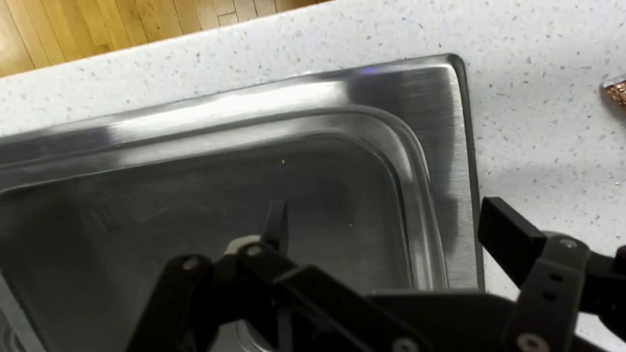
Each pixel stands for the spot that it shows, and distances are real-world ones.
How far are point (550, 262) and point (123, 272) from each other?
0.483 m

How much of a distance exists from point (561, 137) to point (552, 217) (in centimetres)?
5.6

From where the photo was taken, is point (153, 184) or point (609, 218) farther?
point (153, 184)

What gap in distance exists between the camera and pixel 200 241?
0.437 metres

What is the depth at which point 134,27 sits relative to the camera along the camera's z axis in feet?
3.641

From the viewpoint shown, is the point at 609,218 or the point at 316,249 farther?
the point at 316,249

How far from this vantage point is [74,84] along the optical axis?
0.248 metres

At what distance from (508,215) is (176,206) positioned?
36.9cm

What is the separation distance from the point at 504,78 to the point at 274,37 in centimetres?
14.2

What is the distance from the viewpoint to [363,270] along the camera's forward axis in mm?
426

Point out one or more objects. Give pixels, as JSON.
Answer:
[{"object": "packet", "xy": [617, 93]}]

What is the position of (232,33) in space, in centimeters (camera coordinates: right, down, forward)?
(-5.2, -9.1, 22.5)

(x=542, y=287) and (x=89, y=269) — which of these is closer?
(x=542, y=287)

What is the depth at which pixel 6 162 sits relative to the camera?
26.9cm

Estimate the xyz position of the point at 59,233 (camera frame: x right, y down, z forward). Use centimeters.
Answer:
(-27.9, 6.2, 39.2)

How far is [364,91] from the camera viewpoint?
0.226m

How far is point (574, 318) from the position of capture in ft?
0.266

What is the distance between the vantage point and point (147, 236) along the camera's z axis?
0.440m
